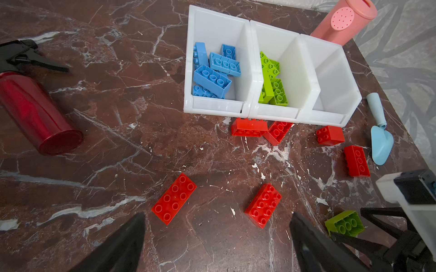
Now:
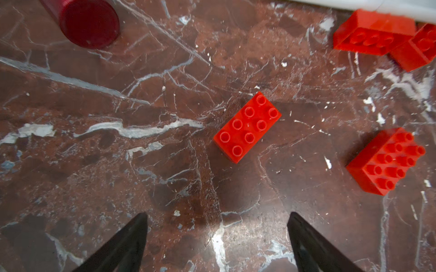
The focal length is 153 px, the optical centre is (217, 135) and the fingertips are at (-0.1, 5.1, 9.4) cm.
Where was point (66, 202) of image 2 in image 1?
out of view
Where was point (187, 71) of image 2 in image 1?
[134, 160]
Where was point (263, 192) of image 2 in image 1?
[190, 241]
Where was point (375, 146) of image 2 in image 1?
[257, 196]
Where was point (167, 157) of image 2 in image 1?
[118, 228]
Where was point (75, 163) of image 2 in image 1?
[36, 249]
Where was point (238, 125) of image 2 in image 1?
[168, 198]
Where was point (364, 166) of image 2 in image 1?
[250, 210]
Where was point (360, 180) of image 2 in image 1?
[251, 220]
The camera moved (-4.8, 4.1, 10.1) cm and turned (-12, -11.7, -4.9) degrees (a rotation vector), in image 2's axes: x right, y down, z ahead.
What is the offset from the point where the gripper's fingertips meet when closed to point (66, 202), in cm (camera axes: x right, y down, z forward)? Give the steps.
Same point in image 1: out of view, so can't triangulate
Estimated depth ≈ 14.3 cm
Right of the camera ≈ -14.1 cm
Down from the camera ≈ 5.9 cm
Offset = (right, down, depth) − fingertips = (-14.1, 5.9, 14.3) − (-0.1, 5.1, 9.4) = (-14.0, 0.8, 4.9) cm
Is that point where the fingertips would close? no
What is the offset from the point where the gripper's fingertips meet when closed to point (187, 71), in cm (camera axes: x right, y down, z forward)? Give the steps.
Same point in image 1: (134, 160)
Lens distortion: small, but non-square pixels can throw off triangulation
Estimated depth ≈ 16.7 cm
Right of the camera ≈ -3.3 cm
Down from the camera ≈ -6.5 cm
Offset = (right, down, depth) − fingertips = (-3.3, -6.5, 16.7) − (-0.1, 5.1, 9.4) = (-3.2, -11.6, 7.3) cm
Is that point where the fingertips would close? no
